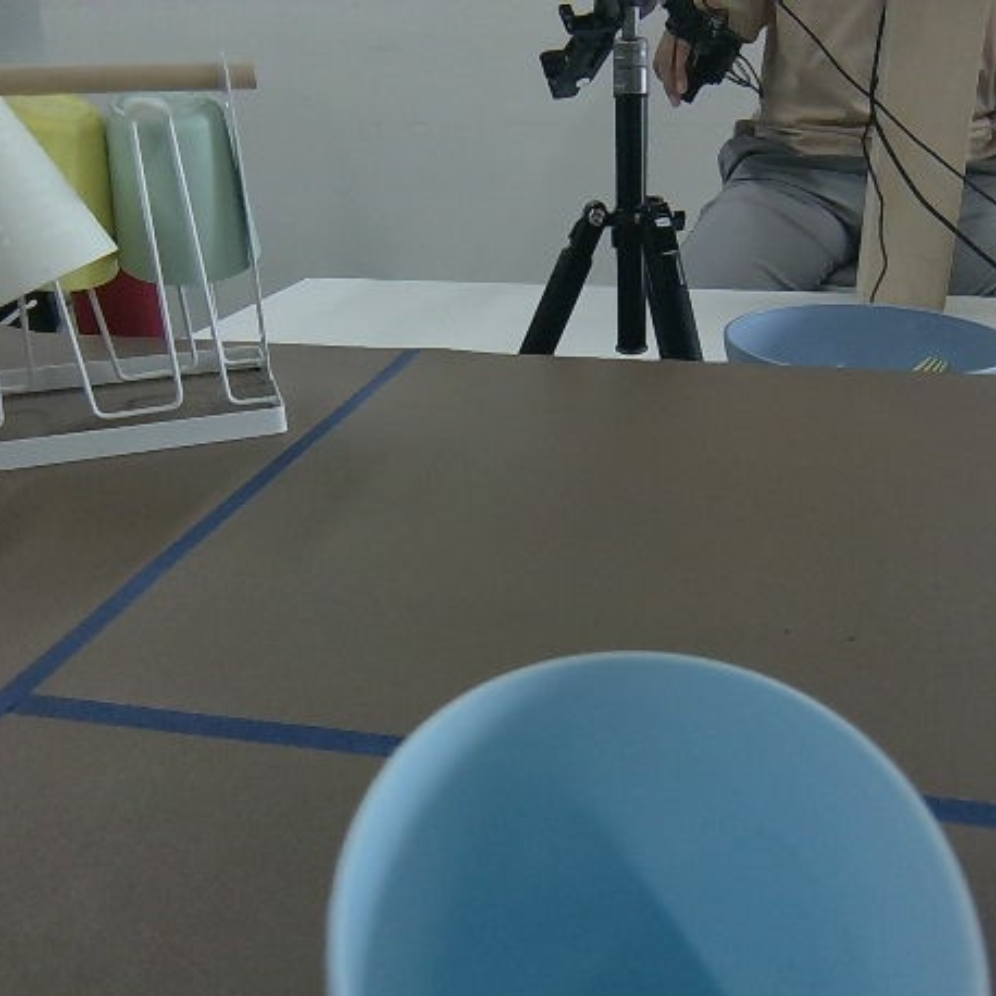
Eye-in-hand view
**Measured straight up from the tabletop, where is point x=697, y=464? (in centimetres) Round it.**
~0 centimeters.

